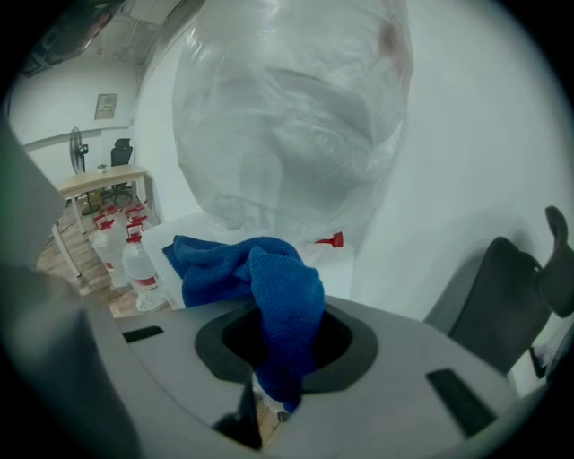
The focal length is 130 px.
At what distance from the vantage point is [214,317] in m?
0.061

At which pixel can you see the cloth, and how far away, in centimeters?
(268, 278), 7.3 centimeters

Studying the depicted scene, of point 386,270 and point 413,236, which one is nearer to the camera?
point 413,236

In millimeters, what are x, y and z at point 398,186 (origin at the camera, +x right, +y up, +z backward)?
(203, 73, -205)

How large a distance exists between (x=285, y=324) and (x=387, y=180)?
0.901 feet

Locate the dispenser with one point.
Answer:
(337, 264)

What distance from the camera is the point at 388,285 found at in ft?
0.842

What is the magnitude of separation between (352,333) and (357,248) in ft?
0.820

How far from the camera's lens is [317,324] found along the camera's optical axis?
6.9 cm

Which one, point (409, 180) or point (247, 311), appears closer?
point (247, 311)

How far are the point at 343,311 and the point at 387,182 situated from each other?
9.71 inches

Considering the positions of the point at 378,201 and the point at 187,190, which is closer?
the point at 378,201

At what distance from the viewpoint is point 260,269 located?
0.247 feet

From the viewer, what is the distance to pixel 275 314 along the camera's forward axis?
0.066 m

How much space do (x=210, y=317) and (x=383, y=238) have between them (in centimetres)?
29.6

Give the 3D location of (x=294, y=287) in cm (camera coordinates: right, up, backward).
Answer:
(0.3, -3.4, -7.1)

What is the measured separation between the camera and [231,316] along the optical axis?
63 millimetres

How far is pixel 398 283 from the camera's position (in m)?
0.245

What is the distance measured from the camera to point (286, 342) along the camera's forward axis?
62mm
